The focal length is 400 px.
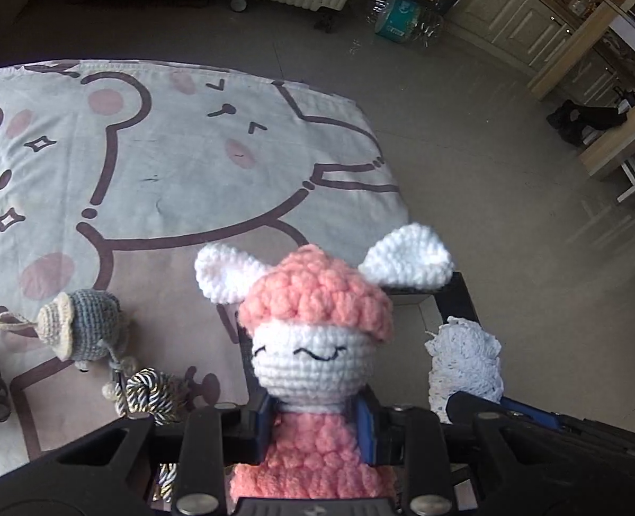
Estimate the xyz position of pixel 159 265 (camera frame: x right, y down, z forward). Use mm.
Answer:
(-133, 4, 314)

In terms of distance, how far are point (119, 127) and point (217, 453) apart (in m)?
0.404

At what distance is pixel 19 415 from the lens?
0.207 m

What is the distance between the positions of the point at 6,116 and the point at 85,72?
4.46 inches

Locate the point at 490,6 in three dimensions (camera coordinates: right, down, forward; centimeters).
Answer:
(84.6, -127.4, 153.7)

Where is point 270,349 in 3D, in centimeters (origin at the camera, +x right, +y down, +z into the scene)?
(-1.5, 2.8, 12.0)

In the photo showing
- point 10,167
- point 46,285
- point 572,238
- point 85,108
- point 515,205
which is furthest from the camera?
point 572,238

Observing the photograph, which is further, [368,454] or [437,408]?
[437,408]

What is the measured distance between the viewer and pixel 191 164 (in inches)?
15.14

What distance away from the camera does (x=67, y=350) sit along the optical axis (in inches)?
8.36

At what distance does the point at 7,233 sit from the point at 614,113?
2.067 m

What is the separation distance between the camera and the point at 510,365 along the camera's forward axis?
664 millimetres

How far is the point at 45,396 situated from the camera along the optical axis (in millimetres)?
223

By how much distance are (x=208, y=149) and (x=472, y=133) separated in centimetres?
94.8

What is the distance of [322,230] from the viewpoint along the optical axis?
40.5 centimetres

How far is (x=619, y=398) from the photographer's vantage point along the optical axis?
78.0 centimetres

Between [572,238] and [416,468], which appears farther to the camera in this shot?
[572,238]

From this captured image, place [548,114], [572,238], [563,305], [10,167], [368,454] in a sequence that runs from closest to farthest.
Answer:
[368,454] < [10,167] < [563,305] < [572,238] < [548,114]

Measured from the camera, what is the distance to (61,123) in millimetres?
351

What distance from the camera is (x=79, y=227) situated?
30.1 cm

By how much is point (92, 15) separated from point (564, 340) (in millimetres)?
1411

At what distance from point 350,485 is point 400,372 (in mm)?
256

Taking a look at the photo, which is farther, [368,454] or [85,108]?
[85,108]
